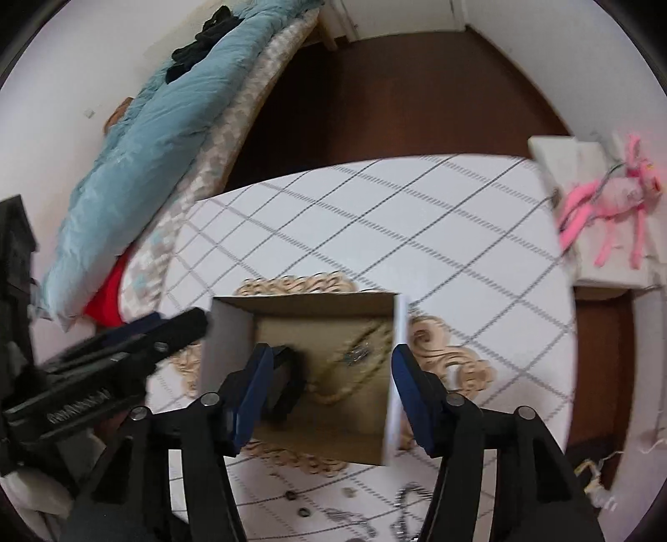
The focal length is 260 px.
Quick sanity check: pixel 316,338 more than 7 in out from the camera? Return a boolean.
True
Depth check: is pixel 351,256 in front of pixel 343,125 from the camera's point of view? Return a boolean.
True
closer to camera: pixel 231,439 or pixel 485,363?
Pixel 231,439
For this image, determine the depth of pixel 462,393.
7.5 in
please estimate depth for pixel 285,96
50.1 in
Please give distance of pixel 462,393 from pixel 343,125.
44.9 in
